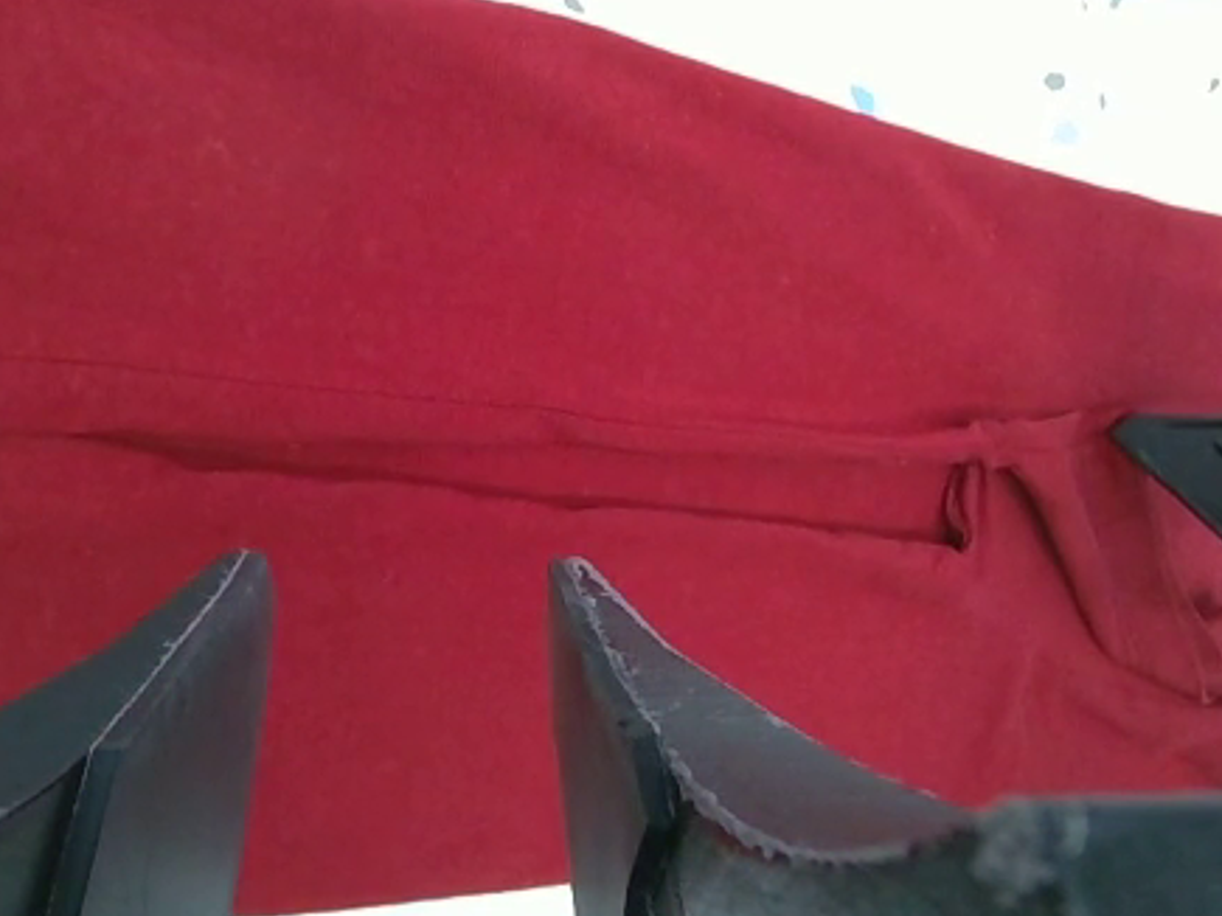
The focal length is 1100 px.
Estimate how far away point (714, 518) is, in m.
0.342
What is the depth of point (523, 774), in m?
0.316
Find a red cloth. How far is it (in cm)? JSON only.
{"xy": [105, 237], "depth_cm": 25.2}
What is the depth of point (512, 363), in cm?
30.4
